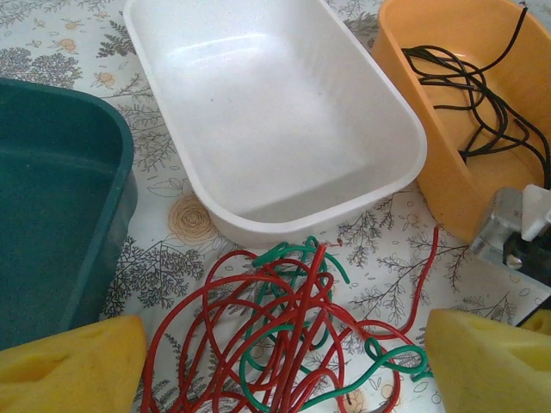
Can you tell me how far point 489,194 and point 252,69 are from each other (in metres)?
0.24

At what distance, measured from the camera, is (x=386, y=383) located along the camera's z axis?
214mm

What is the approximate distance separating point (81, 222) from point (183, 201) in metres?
0.07

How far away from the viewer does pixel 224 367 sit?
185 millimetres

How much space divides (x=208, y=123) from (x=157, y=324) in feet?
0.54

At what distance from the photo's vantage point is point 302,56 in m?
0.33

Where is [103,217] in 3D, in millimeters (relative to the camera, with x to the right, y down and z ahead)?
(-90, 5, 172)

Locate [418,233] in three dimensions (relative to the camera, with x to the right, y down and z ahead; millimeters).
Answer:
(112, 21, 267)

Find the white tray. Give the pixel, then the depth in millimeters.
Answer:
[275,129], 294 millimeters

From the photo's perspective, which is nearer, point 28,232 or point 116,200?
point 116,200

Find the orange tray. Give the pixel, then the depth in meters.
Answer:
(439, 189), 0.250 meters

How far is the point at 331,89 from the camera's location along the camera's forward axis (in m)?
0.30

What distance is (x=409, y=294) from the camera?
24.3cm

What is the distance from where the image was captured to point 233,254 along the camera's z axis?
23.2 centimetres

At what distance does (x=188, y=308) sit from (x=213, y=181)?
97mm

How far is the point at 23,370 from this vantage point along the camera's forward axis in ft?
0.23

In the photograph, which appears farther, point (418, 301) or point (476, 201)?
point (418, 301)

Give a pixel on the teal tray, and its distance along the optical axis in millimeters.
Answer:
(52, 224), 230 millimeters

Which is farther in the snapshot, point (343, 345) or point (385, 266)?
point (385, 266)

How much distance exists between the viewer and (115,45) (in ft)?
1.05
